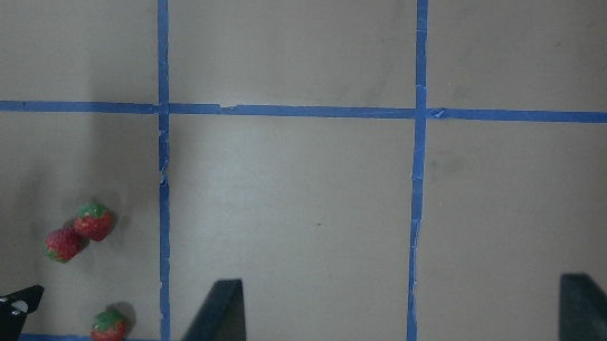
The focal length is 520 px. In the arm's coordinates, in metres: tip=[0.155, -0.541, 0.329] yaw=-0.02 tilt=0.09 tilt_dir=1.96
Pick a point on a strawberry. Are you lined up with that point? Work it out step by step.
Strawberry: at (93, 223)
Going straight down, the gripper lands at: (389, 156)
Error right in the image ≈ -0.274 m
Error up in the image ≈ -0.053 m
Image right, in the arm's axes = (cos(yaw), sin(yaw)) = (cos(-0.02), sin(-0.02)) = (1.000, -0.020)
Image up, in the arm's axes = (-sin(yaw), cos(yaw)) = (0.020, 1.000)
Move = error right · image right + error up · image up = -0.274 · (1.000, -0.020) + (-0.053) · (0.020, 1.000) = (-0.275, -0.048) m
Target = tip + move = (0.155, -0.541) + (-0.275, -0.048) = (-0.120, -0.589) m
Distance to move = √((-0.275)² + (-0.048)²) = 0.279 m
Lined up (within 0.02 m)? 0.279 ≥ 0.02, so no
